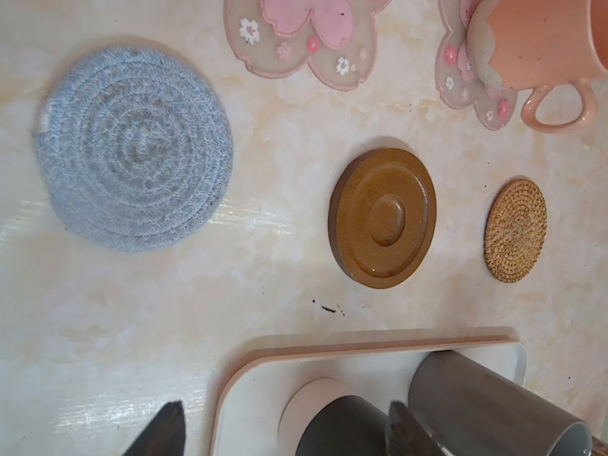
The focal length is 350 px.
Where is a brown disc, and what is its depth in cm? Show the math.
Position in the image: (381, 216)
Edges: (382, 148), (382, 288)
Span in pixels = 288 - 148 = 140 px
Real span: about 10.8 cm
Distance from the camera = focal length * real span / span in pixels = 350 * 10.8 / 140 = 27.0 cm
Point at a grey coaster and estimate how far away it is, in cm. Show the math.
Position in the image: (133, 142)
Edges: (43, 175), (227, 119)
Span in pixels = sqrt((227 - 43)^2 + (175 - 119)^2) = 192 px
Real span: about 10.4 cm
Distance from the camera = focal length * real span / span in pixels = 350 * 10.4 / 192 = 19.0 cm
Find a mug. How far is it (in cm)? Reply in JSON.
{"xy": [555, 29], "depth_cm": 24.7}
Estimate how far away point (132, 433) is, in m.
0.225
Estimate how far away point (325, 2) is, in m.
0.248
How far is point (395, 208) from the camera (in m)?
0.296
